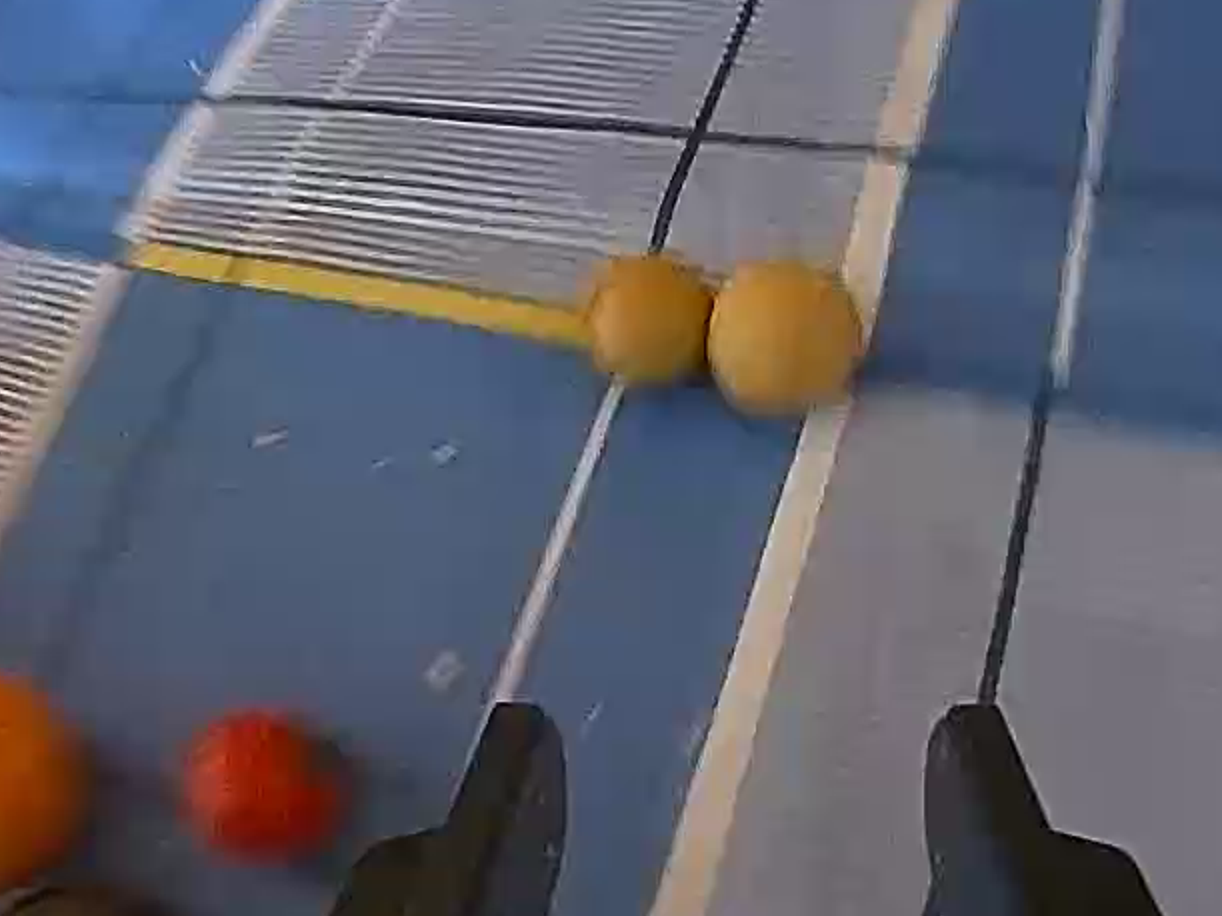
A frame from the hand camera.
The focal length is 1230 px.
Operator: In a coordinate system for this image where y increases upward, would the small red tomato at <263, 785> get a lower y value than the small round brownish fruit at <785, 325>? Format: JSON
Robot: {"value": "yes"}
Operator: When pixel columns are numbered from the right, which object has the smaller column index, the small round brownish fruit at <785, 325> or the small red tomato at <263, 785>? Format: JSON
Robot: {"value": "the small round brownish fruit"}
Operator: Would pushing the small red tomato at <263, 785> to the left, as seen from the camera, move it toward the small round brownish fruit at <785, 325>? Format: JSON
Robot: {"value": "no"}
